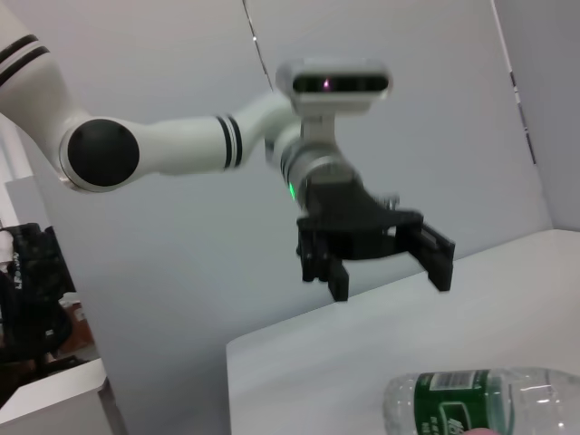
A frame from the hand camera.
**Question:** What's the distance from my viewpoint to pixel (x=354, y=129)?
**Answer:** About 92.7cm

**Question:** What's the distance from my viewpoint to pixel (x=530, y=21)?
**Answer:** About 84.3cm

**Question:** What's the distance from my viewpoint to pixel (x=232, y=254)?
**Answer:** About 92.9cm

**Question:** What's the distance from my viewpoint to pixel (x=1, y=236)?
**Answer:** About 196.4cm

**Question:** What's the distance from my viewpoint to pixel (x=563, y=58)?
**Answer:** About 80.1cm

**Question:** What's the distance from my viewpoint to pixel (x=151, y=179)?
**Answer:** About 90.5cm

